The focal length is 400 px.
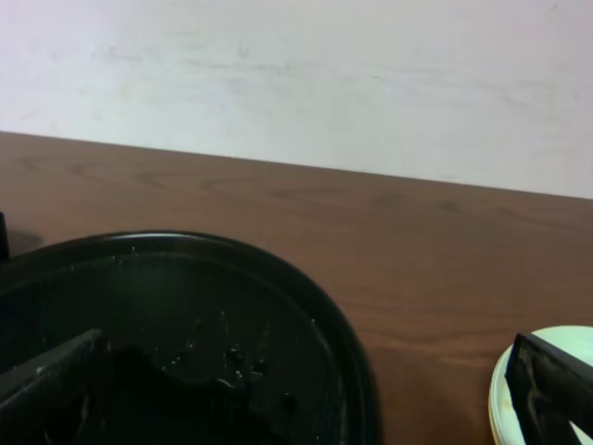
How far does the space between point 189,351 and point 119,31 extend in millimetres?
484

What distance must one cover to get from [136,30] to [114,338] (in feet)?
1.458

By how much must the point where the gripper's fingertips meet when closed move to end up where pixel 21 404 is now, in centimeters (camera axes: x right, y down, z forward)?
(-4.8, -0.4, -2.7)

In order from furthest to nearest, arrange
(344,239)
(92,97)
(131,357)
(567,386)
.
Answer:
(92,97) → (344,239) → (131,357) → (567,386)

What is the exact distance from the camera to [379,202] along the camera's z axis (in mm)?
524

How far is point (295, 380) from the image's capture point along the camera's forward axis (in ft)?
0.918

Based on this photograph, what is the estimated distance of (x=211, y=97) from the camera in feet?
1.910

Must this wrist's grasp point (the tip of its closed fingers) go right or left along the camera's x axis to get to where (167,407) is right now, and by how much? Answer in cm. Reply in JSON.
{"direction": "left", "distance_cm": 8.6}

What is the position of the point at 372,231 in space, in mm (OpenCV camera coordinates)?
(88, 11, 461)

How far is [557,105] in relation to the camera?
0.509 metres

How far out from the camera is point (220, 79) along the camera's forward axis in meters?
0.567

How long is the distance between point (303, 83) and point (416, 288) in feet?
1.054

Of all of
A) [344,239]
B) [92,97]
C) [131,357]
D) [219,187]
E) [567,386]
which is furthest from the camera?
[92,97]

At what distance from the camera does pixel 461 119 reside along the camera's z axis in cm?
53.4

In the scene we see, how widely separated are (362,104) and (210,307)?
34.9cm

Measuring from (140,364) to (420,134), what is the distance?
0.446 meters

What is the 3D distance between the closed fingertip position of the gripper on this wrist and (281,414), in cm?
18.6

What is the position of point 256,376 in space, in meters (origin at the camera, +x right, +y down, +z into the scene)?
(-0.028, 0.108, 0.282)

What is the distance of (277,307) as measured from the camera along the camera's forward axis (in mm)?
340

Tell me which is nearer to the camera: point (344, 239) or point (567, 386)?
point (567, 386)

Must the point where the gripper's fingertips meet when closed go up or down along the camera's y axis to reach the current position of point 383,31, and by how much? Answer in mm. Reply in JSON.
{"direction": "up", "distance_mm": 274}

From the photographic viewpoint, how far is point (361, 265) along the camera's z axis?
406 mm

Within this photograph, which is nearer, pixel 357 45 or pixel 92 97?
pixel 357 45

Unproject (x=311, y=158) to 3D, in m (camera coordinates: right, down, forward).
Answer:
(0.023, -0.094, 0.594)

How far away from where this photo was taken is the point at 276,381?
0.279 metres

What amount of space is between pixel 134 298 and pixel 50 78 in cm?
46.7

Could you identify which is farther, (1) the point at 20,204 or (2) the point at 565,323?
(1) the point at 20,204
